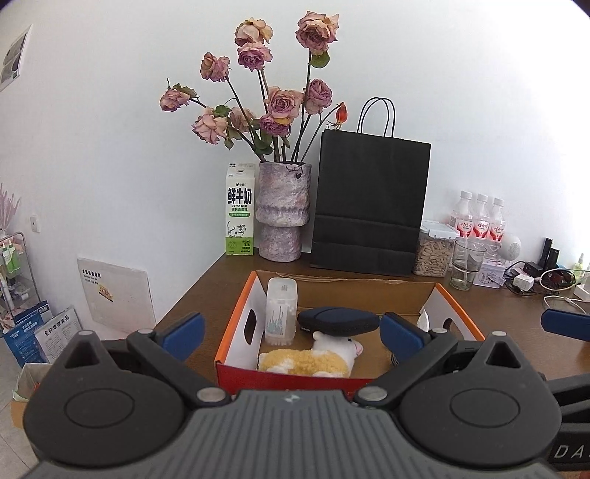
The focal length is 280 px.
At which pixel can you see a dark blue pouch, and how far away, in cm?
(337, 321), 33.1 cm

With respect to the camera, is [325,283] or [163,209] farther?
[163,209]

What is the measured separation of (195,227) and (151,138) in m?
0.324

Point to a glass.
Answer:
(467, 264)

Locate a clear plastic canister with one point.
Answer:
[281,313]

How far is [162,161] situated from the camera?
761 mm

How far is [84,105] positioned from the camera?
72.0 centimetres

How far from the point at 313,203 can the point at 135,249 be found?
2.146 feet

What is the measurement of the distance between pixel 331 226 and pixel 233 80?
1.606ft

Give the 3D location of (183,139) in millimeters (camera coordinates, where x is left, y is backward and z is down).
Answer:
(325, -731, -320)

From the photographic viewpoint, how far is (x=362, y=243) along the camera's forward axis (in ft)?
2.109

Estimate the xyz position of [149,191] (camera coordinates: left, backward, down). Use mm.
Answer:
(466, -798, -180)

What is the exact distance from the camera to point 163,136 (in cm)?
73.5

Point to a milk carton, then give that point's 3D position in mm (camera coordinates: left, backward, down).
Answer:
(240, 210), at (132, -676, -90)

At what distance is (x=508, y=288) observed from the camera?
0.582 meters

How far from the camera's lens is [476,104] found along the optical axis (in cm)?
57.8

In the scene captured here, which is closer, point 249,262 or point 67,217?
point 249,262

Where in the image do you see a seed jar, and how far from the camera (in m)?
[433, 249], 0.625 m

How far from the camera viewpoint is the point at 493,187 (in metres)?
0.645

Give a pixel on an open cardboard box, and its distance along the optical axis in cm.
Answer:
(236, 317), 33.2 cm

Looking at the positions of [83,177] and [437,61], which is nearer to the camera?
[437,61]

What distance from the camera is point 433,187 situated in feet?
2.229

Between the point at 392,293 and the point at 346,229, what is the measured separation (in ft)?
0.731
